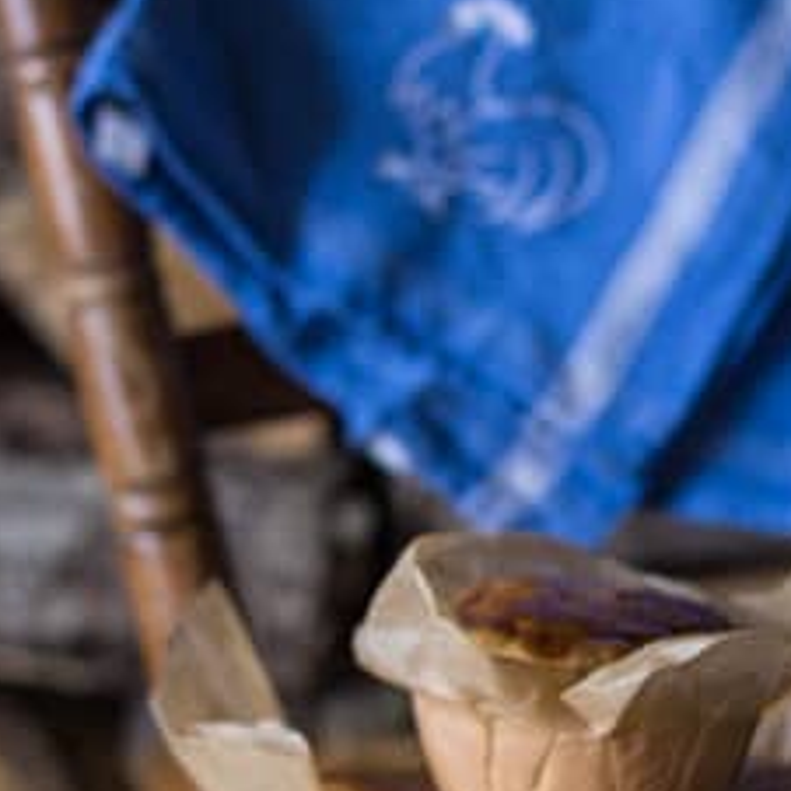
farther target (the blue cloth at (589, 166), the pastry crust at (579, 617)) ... the blue cloth
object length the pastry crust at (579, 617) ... 0.077 m
